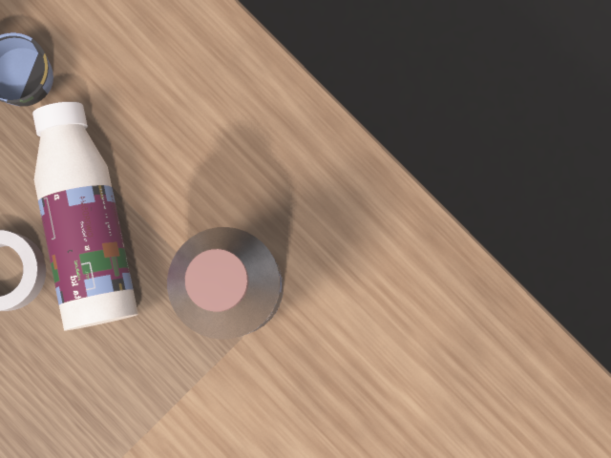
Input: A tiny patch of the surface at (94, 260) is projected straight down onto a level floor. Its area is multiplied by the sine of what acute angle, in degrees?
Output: Around 69 deg.
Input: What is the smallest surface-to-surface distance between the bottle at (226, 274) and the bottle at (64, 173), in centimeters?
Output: Around 2.9 centimetres.
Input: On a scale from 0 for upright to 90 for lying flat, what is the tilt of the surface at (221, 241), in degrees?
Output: Around 34 deg.
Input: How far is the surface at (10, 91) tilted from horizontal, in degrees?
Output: Around 0 deg.
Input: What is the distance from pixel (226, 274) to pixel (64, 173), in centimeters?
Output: Around 14.4 centimetres.
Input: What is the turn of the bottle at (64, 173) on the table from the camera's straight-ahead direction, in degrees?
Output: Around 12 deg.
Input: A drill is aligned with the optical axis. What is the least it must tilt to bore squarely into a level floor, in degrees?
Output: Around 5 deg.
